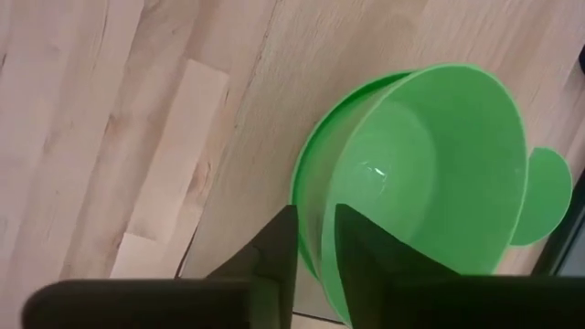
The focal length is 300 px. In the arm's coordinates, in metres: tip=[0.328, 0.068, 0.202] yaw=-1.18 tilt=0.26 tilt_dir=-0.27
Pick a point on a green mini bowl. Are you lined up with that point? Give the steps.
Green mini bowl: pixel (430, 174)
Where the gripper would land: (290, 181)
Error right in the image ≈ 0.085 m
Error up in the image ≈ 0.003 m
Image right, in the arm's axes = (cos(yaw), sin(yaw)) = (cos(-1.18), sin(-1.18)) = (0.381, -0.925)
Image up, in the arm's axes = (-sin(yaw), cos(yaw)) = (0.925, 0.381)
Move = error right × image right + error up × image up = 0.085 × (0.381, -0.925) + 0.003 × (0.925, 0.381) = (0.035, -0.077) m
Target = tip + move = (0.328, 0.068) + (0.035, -0.077) = (0.363, -0.009) m
Length of the move = √(0.035² + (-0.077)²) = 0.085 m
Lined up (within 0.02 m)? 0.085 ≥ 0.02, so no
